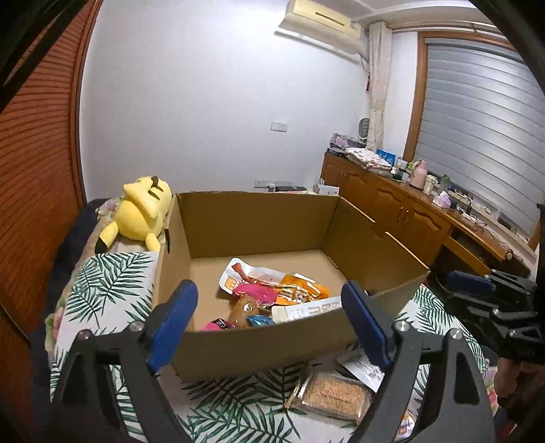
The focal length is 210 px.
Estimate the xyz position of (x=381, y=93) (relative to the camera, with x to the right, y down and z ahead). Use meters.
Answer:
(1.125, -1.348, 1.595)

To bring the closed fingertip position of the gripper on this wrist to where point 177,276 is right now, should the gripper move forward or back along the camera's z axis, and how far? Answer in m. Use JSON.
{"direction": "forward", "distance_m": 0.085}

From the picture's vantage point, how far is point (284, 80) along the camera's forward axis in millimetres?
1648

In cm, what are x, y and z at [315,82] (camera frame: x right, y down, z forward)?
(45.5, -146.5, 174.1)

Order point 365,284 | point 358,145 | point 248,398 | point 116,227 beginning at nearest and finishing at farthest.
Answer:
point 248,398
point 365,284
point 116,227
point 358,145

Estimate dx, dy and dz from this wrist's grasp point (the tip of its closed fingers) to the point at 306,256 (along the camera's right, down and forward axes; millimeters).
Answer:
(72, 26, 290)

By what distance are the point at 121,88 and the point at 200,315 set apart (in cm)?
198.9

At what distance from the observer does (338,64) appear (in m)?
1.675

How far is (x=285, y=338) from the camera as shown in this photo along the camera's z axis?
0.152m

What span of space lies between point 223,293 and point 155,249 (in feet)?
1.818

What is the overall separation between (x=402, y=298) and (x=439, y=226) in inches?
49.69

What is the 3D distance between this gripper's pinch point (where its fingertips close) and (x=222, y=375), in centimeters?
13.8

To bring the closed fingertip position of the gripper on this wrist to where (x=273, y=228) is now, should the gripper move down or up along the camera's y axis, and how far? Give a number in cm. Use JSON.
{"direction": "up", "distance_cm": 3.2}

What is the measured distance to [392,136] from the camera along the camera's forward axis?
5.641ft

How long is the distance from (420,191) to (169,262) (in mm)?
1796

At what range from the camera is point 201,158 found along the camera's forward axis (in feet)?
5.906

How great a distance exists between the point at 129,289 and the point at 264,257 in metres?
0.253

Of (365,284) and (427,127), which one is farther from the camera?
(427,127)

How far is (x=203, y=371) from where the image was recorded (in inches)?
6.19

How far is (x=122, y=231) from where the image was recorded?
2.260 ft

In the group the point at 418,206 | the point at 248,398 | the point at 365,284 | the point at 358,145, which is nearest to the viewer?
the point at 248,398

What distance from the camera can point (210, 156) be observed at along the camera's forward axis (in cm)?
182.6

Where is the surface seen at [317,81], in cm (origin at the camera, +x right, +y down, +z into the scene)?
(48.2, -148.2, 174.0)

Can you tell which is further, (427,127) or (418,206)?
(427,127)

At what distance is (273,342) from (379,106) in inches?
89.89

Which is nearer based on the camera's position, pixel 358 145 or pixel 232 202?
pixel 232 202

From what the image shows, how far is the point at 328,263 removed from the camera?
15.99 inches
